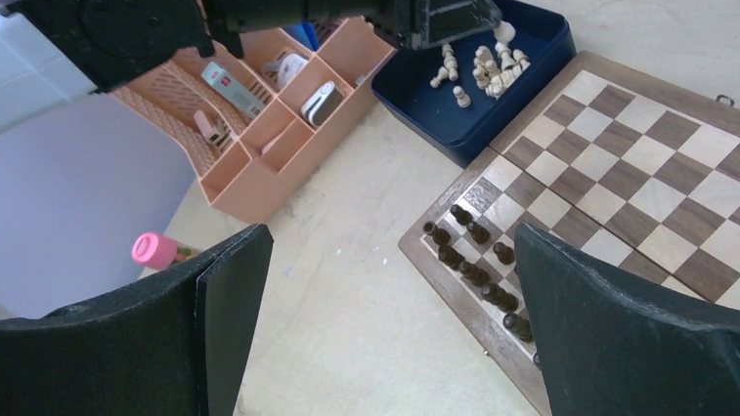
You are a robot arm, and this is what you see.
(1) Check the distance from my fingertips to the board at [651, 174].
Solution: My estimate: 29.9 centimetres.
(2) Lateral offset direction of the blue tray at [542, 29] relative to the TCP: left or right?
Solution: The blue tray at [542, 29]? right.
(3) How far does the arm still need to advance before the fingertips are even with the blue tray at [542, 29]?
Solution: 36.8 centimetres.
